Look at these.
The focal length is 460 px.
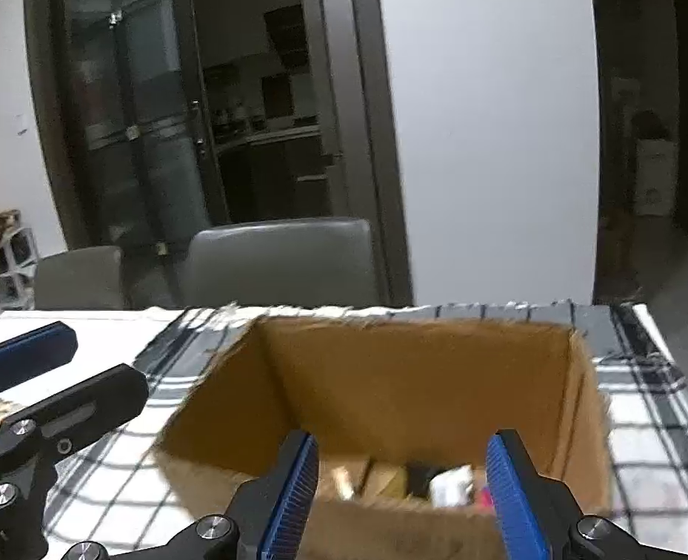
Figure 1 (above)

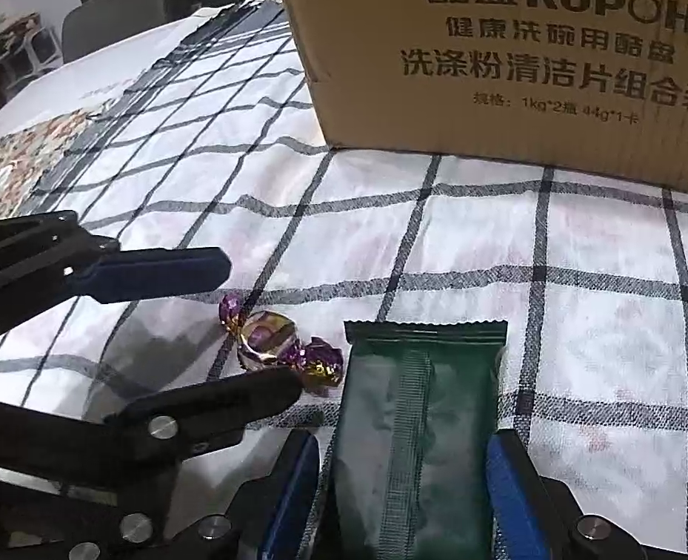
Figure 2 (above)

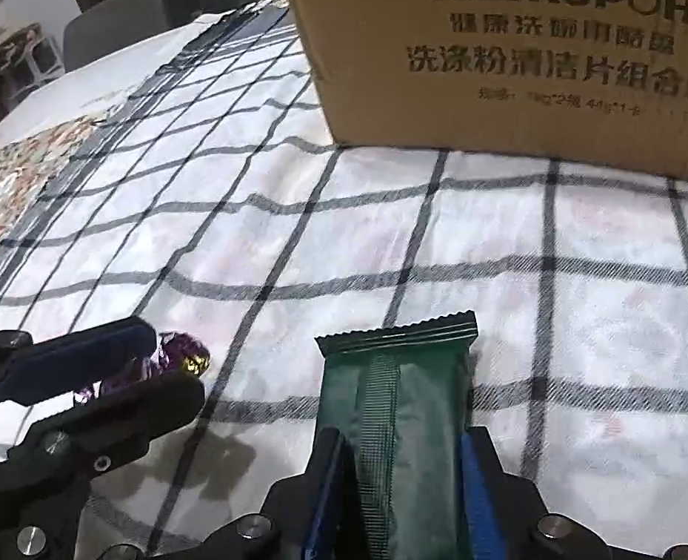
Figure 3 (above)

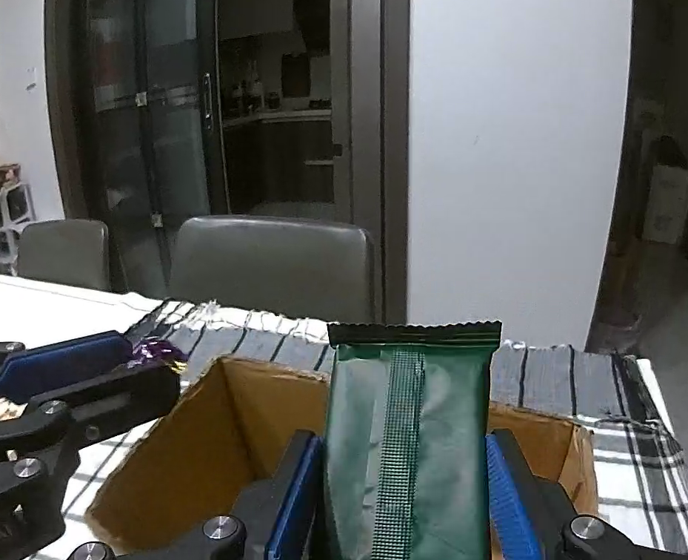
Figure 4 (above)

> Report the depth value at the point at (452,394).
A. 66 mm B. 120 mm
B
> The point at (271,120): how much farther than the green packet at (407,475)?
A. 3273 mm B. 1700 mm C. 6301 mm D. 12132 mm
A
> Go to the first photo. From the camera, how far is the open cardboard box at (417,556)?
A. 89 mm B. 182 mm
B
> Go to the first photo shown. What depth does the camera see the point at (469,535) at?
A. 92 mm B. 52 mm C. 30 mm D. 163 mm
D
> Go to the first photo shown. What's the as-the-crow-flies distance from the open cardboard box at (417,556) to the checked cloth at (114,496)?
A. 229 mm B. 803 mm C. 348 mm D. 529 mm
C
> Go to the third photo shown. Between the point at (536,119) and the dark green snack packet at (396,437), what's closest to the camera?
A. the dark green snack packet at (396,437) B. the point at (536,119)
A
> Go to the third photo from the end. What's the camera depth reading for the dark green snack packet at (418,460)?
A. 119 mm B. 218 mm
A
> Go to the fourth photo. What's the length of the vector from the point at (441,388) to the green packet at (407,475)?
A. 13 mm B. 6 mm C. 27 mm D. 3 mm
C
